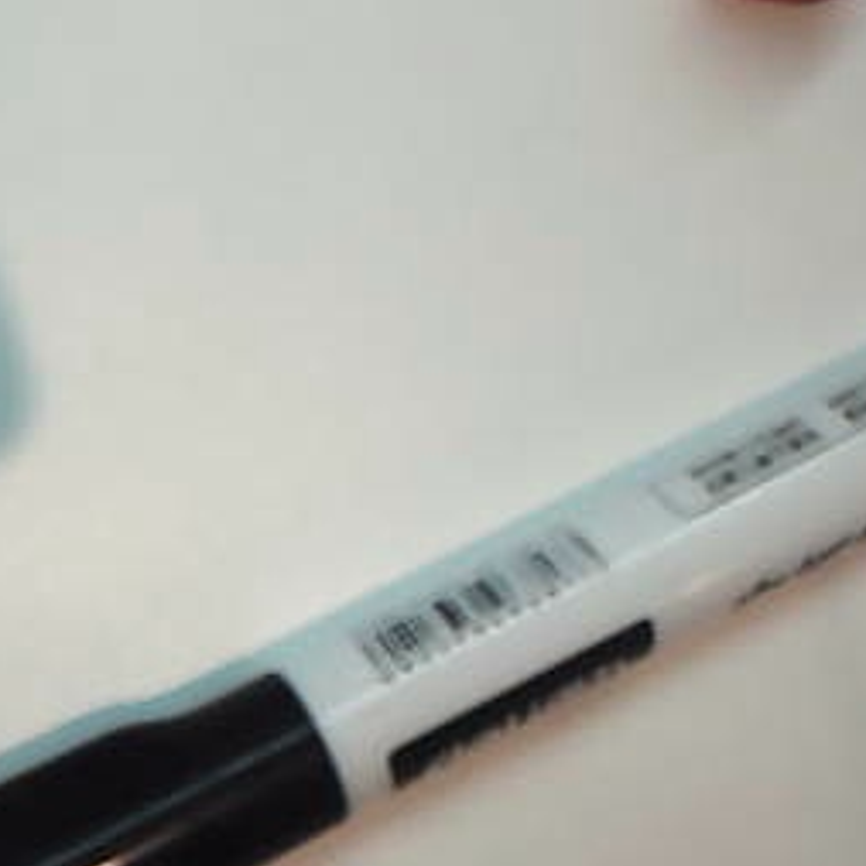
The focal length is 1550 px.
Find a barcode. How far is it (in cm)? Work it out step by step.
Position in the image: (532, 573)
Edge pixels: (370, 659), (591, 542)
Span in the image = √((591 - 370)² + (659 - 542)²) = 250 px
True span ≈ 2.4 cm
Depth = focal length × true span / span in the image = 1550 × 2.4 / 250 = 14.9 cm
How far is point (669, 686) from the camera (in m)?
0.155
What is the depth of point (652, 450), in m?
0.157
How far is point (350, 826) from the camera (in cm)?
14.5
